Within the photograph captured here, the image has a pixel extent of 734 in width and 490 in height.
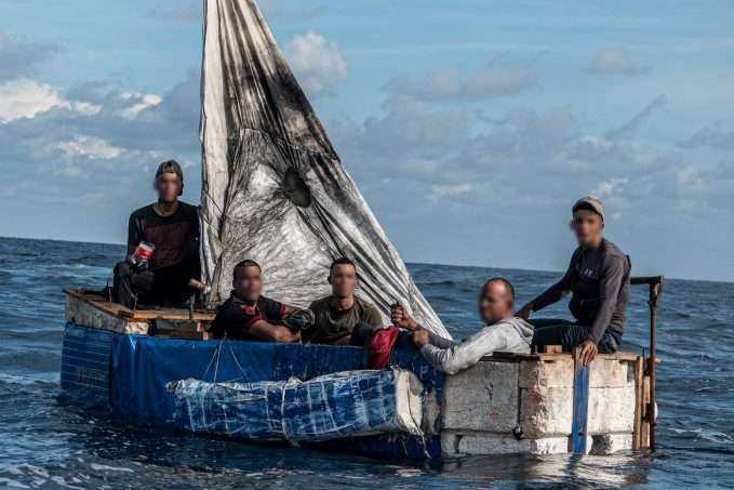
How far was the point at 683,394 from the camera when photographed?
108 ft

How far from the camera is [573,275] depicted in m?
19.7

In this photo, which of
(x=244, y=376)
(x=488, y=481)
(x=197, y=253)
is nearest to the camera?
(x=488, y=481)

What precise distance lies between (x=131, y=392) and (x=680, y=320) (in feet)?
144

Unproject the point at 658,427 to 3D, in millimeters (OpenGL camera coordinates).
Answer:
(3196, -2000, -26457)

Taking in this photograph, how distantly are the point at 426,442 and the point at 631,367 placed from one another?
208cm

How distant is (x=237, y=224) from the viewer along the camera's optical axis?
26008 mm

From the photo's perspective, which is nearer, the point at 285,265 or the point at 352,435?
the point at 352,435

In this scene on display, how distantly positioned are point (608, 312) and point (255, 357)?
3.29 metres

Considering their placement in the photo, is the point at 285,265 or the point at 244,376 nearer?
the point at 244,376

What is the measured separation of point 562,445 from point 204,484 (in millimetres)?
2705

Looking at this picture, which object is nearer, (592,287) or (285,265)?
(592,287)

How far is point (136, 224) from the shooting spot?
25.0m

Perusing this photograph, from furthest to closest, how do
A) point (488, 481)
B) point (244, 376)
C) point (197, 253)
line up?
point (197, 253)
point (244, 376)
point (488, 481)

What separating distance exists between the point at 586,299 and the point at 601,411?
991mm

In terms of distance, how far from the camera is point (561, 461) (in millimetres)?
17775

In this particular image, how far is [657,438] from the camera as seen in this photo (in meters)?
24.7

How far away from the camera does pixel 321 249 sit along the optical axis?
26.5 meters

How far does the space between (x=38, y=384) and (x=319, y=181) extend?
5065 millimetres

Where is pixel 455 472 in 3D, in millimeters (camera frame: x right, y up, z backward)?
(650, -1664, -17708)

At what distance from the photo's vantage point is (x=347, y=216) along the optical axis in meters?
26.2

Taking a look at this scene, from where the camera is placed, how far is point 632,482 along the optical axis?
18.0m

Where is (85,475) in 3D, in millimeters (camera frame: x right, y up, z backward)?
(-2090, -1712, -17943)
